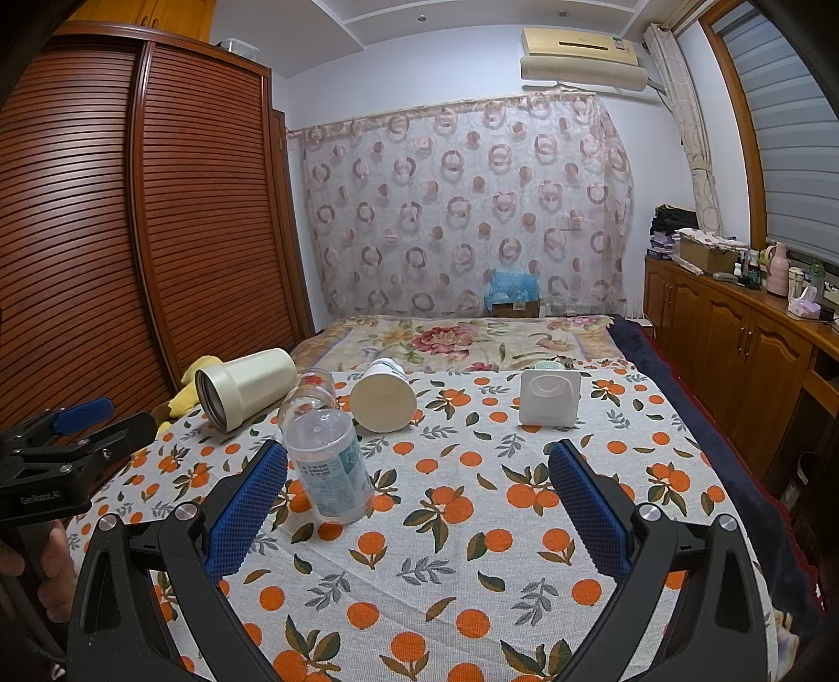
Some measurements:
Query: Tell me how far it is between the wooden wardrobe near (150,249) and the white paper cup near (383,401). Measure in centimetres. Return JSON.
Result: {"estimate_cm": 89.2}
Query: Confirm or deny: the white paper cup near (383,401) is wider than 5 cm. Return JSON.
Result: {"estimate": true}
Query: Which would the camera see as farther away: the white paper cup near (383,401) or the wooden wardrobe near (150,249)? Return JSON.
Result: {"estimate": "wooden wardrobe"}
